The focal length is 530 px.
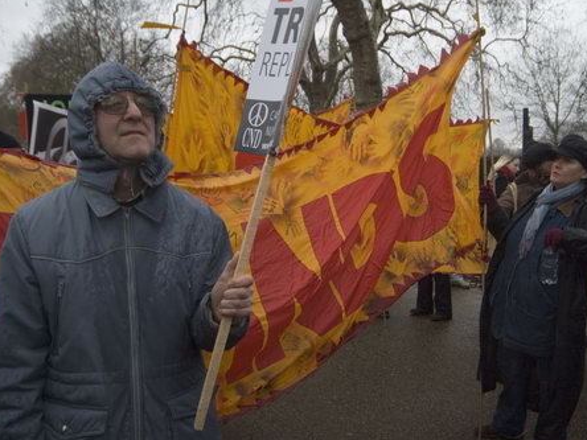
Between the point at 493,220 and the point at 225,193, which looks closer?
the point at 225,193

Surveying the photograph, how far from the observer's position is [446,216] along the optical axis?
3360 millimetres

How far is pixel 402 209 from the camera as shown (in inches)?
121

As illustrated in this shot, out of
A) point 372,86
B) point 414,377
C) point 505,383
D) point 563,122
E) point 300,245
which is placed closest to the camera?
point 300,245

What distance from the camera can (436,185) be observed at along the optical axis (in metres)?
3.31

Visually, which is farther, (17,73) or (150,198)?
(17,73)

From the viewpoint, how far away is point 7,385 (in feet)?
5.12

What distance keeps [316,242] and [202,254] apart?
1.17 m

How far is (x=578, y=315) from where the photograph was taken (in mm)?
2950

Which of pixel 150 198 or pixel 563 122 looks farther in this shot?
pixel 563 122

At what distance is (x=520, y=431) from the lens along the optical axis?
3534 mm

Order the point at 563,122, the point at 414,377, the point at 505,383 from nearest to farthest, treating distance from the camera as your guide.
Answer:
1. the point at 505,383
2. the point at 414,377
3. the point at 563,122

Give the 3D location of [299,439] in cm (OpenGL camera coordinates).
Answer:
(4, -153, -375)

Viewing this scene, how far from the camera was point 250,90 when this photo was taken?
1.86 m

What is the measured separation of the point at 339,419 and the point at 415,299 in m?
3.97

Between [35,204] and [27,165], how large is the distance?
4.40 feet

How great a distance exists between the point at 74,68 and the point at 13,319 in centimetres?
2943

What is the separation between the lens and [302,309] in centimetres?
277

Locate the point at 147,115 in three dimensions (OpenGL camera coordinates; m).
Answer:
(-0.49, 0.35, -1.80)

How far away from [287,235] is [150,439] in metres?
1.42

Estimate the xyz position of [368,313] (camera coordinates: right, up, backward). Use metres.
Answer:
(0.42, -0.52, -2.97)

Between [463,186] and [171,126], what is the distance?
8.41 feet

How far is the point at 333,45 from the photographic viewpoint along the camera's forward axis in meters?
18.6
